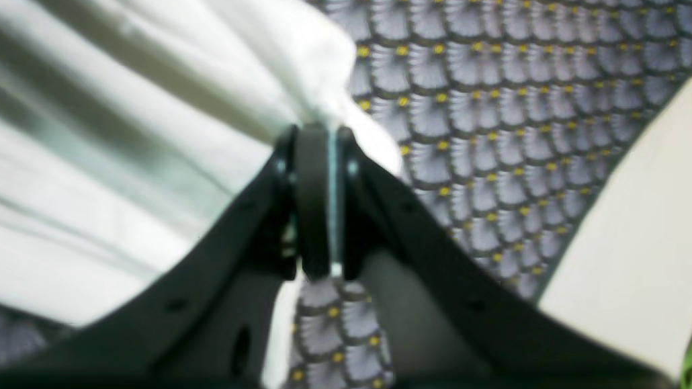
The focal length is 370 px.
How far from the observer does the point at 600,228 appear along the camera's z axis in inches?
13.50

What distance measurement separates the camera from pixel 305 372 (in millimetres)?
213

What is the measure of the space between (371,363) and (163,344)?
0.209m

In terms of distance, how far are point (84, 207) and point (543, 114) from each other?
0.950 ft

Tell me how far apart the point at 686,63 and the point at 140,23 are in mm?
415

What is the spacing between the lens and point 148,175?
14.0cm

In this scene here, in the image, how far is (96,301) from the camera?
13.7 centimetres

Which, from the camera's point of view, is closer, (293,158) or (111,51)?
(293,158)

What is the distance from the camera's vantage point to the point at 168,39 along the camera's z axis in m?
0.127

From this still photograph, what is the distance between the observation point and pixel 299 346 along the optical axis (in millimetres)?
209

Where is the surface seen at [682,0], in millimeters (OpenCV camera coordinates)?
(288, -166, 316)

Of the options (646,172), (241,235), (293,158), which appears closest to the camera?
(241,235)

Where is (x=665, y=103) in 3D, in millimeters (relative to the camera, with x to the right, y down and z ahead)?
(278, -80, 328)

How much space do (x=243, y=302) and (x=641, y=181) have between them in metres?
0.430

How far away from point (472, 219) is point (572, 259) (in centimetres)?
13.8

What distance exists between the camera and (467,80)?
233 mm

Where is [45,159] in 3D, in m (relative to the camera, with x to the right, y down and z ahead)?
(-0.108, -0.013, 0.126)

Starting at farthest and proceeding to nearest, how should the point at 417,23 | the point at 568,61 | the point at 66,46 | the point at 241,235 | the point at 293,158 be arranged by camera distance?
the point at 568,61 > the point at 417,23 > the point at 66,46 > the point at 293,158 > the point at 241,235

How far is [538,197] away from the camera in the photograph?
288mm

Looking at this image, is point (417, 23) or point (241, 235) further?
point (417, 23)

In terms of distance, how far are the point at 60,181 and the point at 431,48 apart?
0.194 m

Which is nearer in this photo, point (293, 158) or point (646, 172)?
point (293, 158)

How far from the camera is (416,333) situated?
0.070 metres
